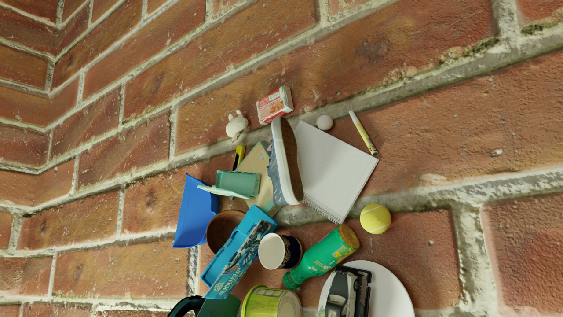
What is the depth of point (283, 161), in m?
0.967
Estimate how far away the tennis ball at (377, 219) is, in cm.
86.8
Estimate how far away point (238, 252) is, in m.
0.975
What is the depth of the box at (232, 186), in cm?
113.6
